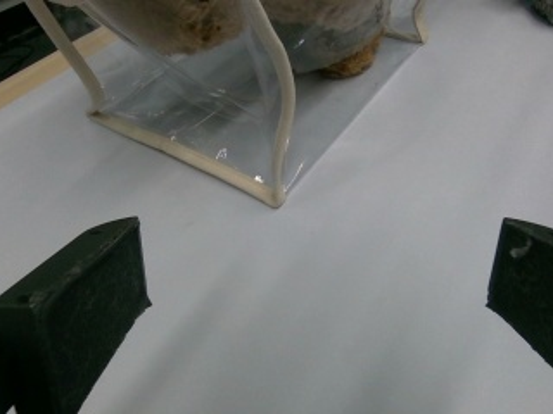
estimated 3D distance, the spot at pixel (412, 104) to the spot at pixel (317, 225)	15 centimetres
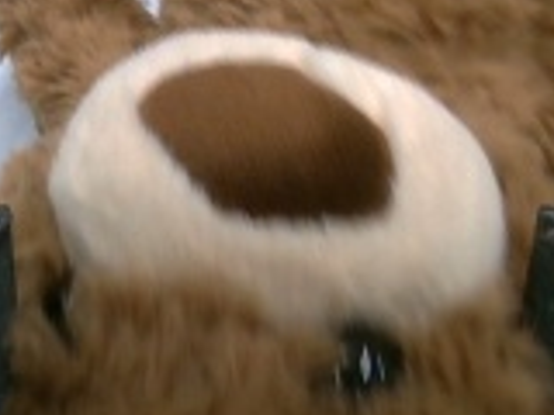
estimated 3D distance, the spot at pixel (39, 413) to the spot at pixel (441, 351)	5 centimetres
